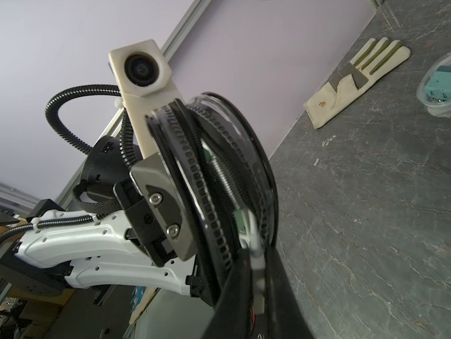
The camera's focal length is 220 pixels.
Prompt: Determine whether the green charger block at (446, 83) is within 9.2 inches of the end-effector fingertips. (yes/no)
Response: No.

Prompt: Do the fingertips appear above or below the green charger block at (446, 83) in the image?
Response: Below.

